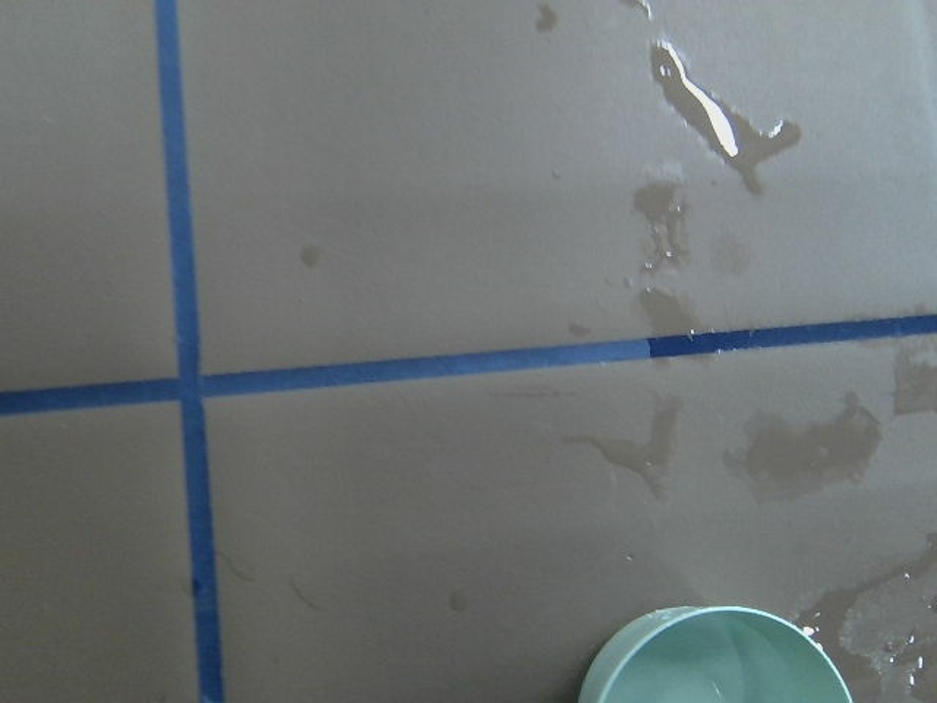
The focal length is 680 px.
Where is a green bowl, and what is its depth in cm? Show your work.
Position in the image: (678, 655)
Opposite edges: (599, 654), (823, 654)
Apparent span = 823 - 599 = 224 px
Real span ~ 9.6 cm
Distance = focal length * real span / apparent span = 680 * 9.6 / 224 = 29.1 cm
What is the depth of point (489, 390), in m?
0.313
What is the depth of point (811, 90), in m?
0.361
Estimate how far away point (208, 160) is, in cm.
30.3
